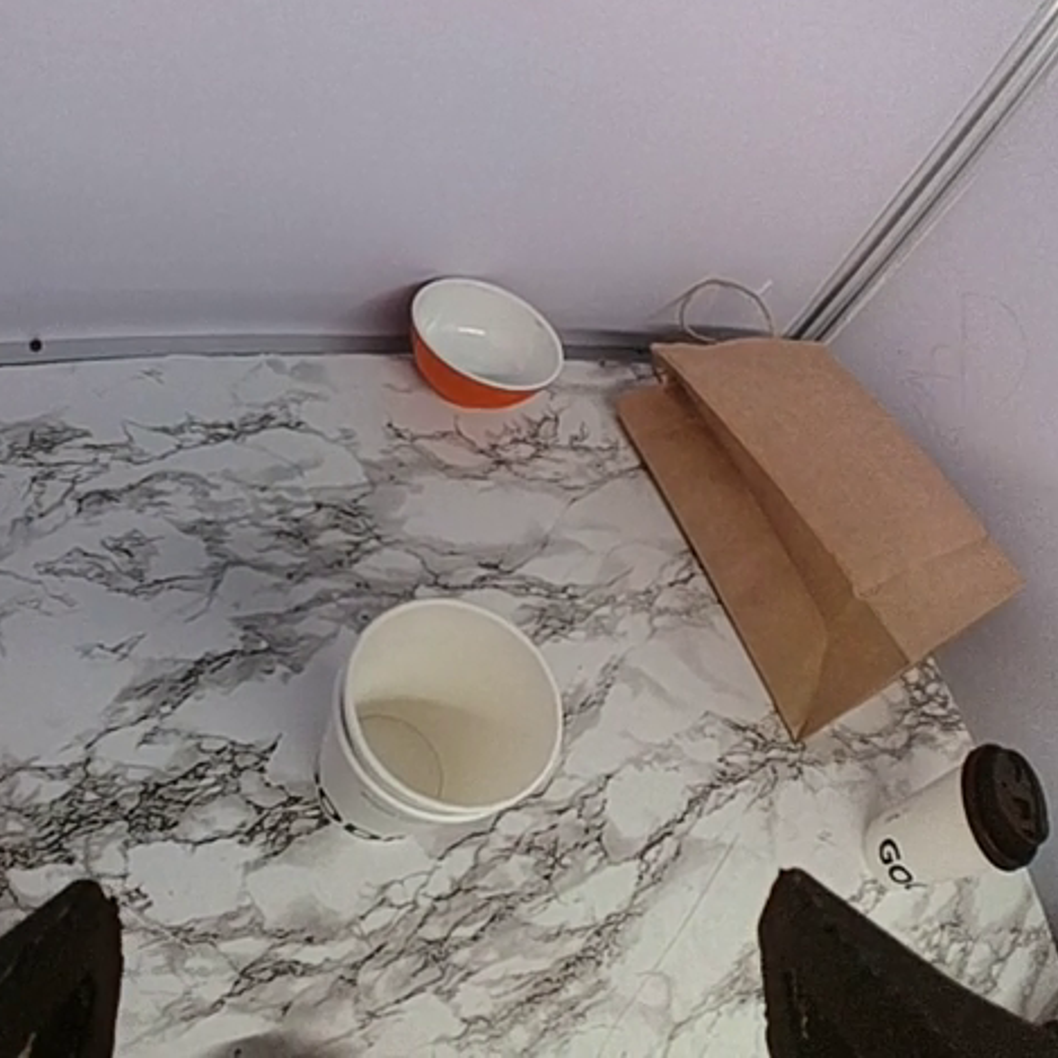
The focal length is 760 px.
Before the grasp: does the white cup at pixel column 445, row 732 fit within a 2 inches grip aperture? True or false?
False.

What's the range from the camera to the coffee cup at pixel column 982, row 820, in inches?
Approx. 14.3 inches.

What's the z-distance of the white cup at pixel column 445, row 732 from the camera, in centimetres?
Approx. 36.9 centimetres.

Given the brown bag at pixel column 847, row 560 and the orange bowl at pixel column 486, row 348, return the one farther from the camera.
The orange bowl.

